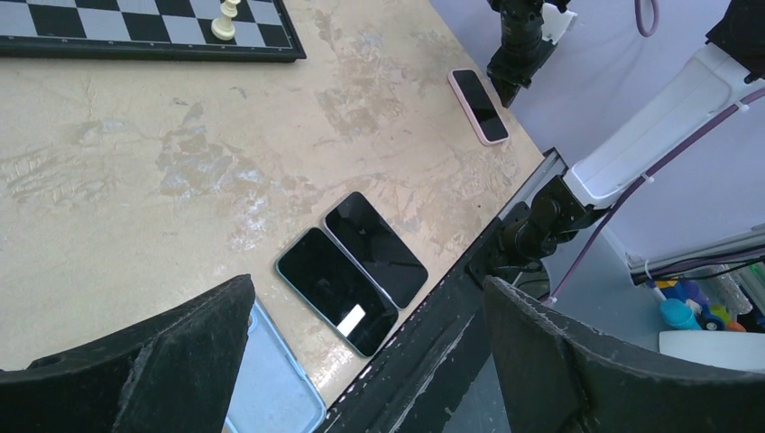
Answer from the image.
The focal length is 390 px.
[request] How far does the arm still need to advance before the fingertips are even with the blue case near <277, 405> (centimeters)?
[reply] About 2.6 centimeters
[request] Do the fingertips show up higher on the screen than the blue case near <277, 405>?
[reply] Yes
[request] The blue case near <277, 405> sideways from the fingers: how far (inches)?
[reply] Left: 3.6 inches
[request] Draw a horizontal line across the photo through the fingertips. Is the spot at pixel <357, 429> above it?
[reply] No
